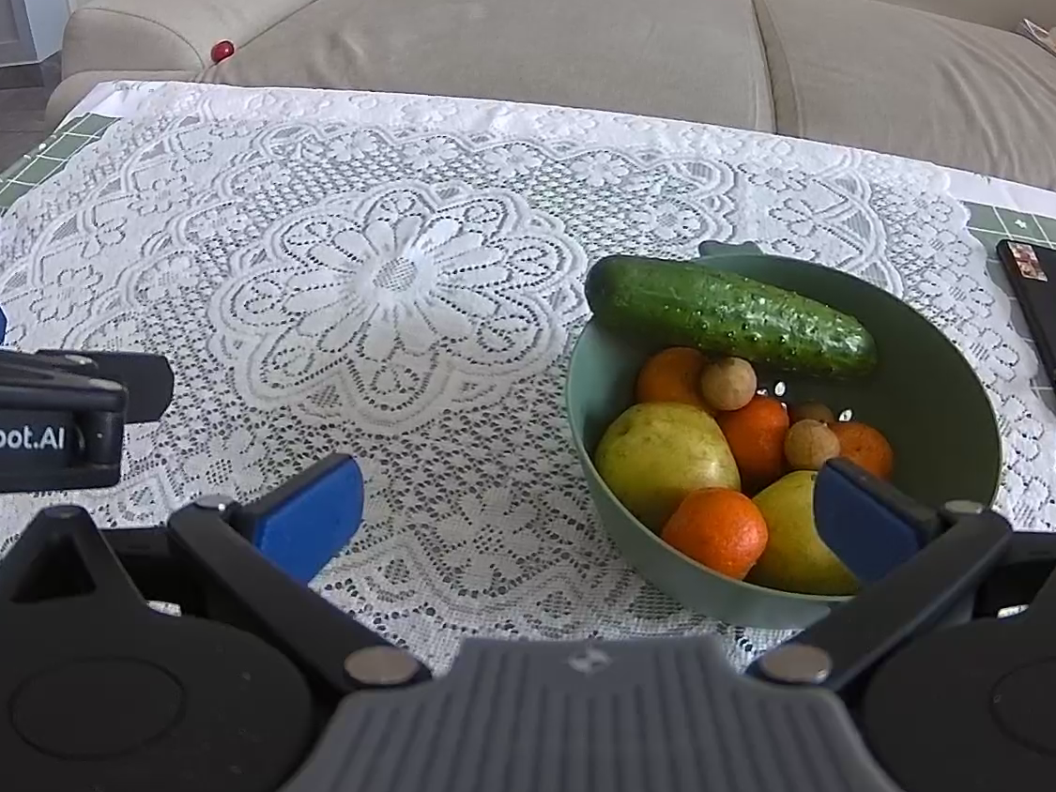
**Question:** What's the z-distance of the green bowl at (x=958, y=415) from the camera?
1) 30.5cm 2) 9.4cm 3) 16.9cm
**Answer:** 1

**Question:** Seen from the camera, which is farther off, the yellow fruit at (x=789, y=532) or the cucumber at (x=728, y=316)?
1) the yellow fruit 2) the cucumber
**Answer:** 2

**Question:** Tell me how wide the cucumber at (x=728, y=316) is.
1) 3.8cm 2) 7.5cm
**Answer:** 1

